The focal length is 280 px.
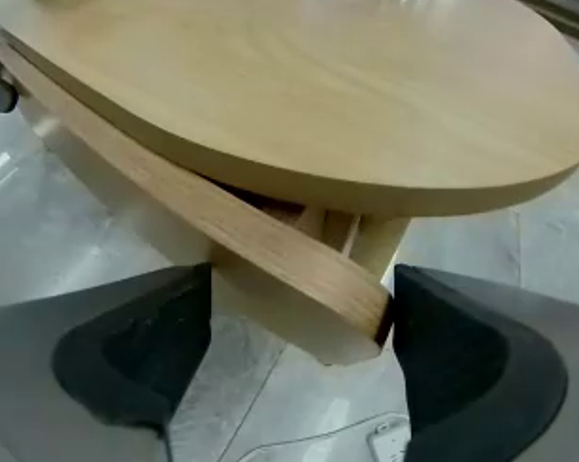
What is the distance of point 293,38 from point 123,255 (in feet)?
1.77

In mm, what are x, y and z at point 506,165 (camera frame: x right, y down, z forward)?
(69, -16, 76)

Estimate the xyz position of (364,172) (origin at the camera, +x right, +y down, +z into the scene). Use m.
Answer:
(0.020, -0.015, 0.073)

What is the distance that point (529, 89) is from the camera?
10.0cm

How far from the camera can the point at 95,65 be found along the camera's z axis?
96 mm

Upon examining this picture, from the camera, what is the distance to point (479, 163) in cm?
7.6

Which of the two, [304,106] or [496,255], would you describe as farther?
[496,255]

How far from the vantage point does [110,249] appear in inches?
20.75

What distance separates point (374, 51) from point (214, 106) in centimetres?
8.1

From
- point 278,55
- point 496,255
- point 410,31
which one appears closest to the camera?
point 278,55

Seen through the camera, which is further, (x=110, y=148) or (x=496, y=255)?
(x=496, y=255)

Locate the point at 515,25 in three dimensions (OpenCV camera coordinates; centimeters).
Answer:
(19.7, -15.7, 15.5)

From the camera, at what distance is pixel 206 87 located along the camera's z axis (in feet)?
0.29

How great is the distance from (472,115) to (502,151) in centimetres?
1.9

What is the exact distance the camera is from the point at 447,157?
7.7cm

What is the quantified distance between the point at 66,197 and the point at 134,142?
66.0 centimetres

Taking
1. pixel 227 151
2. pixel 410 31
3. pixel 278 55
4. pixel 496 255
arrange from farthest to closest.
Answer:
pixel 496 255 > pixel 410 31 > pixel 278 55 > pixel 227 151

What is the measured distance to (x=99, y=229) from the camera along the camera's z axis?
1.784 feet

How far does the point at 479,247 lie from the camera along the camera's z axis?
55.0 centimetres

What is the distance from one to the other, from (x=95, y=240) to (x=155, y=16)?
1.753ft

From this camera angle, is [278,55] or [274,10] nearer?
[278,55]

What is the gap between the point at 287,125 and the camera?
8.1cm

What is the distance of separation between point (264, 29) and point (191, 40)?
0.125 ft
